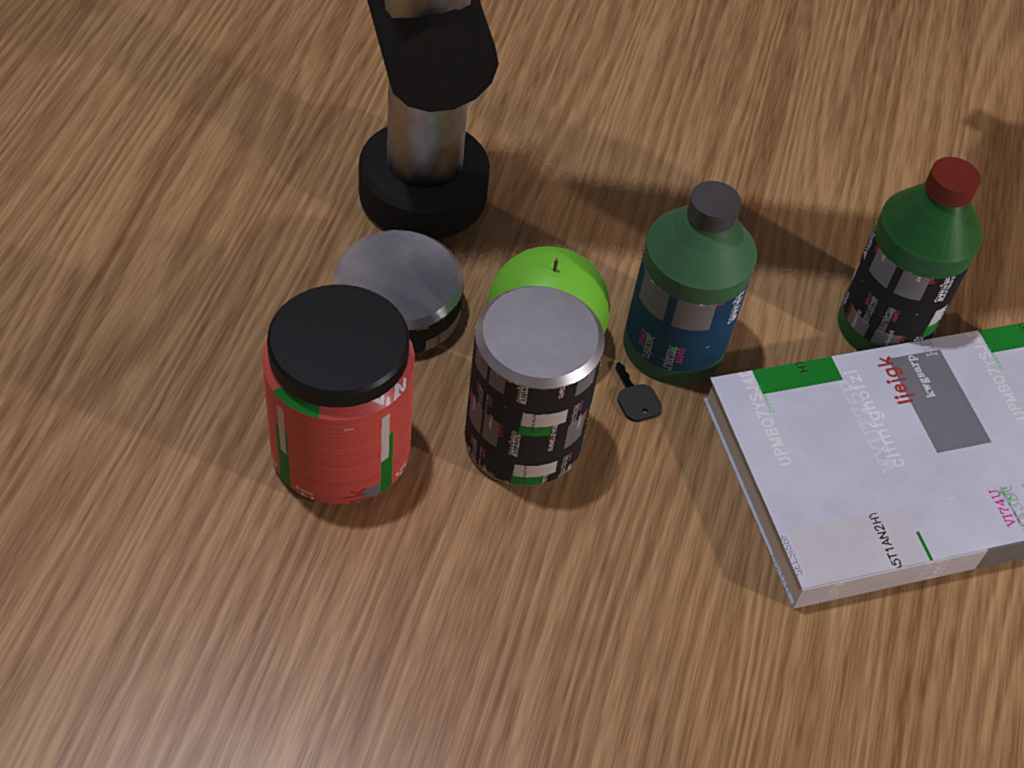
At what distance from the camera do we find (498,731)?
0.766 m

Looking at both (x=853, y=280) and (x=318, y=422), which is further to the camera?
(x=853, y=280)

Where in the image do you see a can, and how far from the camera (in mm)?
(532, 384), 774 mm

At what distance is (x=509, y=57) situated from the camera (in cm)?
109.4

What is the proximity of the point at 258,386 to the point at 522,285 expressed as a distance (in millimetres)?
180

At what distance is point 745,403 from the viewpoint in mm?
884

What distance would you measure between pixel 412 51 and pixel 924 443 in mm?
398

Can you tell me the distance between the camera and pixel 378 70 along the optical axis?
107.2 centimetres

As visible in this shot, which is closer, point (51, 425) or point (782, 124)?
point (51, 425)

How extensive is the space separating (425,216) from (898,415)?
33.7cm

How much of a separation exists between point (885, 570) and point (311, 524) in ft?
1.112

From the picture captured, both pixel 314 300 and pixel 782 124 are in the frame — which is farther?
pixel 782 124

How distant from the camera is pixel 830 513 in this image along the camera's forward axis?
0.841 meters

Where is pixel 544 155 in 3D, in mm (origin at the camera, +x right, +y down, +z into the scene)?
(24, -168, 1033)

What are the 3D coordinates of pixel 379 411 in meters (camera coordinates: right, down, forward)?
(-0.073, 0.015, 0.772)

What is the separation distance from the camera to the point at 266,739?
75.2cm

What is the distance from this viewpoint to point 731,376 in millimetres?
896

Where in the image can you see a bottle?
(690,287)

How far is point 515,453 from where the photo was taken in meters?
0.829
